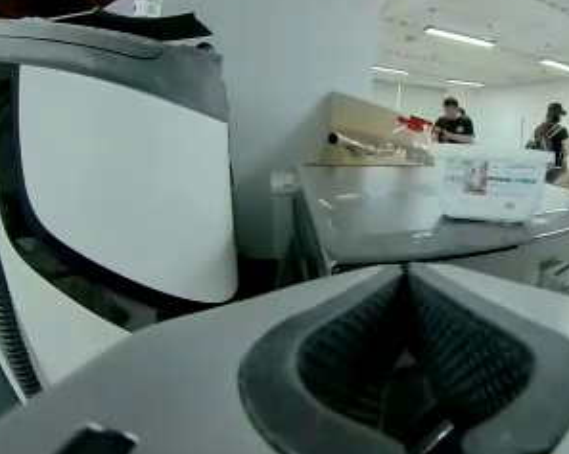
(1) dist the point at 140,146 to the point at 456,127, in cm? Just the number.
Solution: 318.2
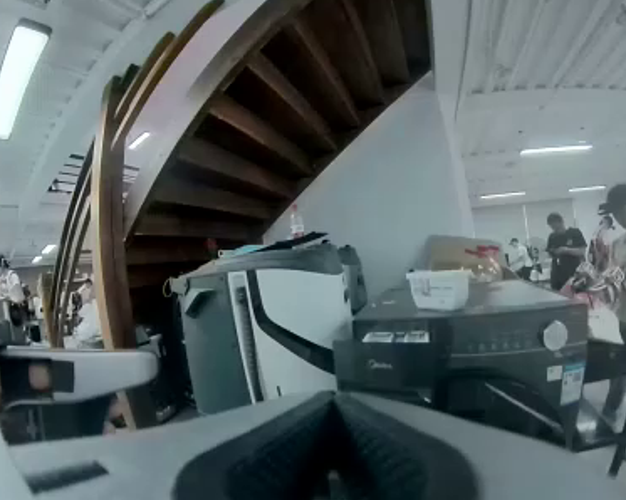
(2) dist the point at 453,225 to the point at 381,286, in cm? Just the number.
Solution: 74.7
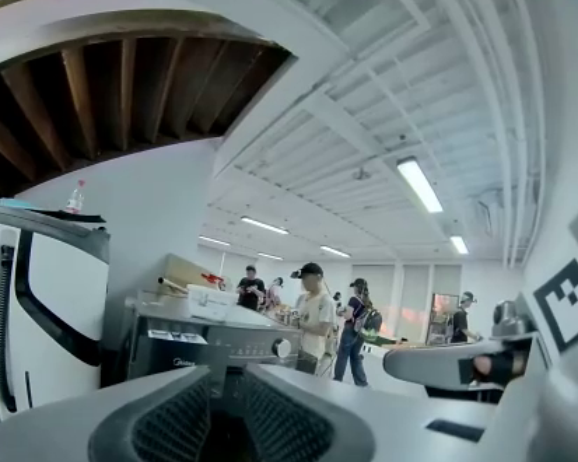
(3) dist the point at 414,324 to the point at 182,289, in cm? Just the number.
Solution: 628.3
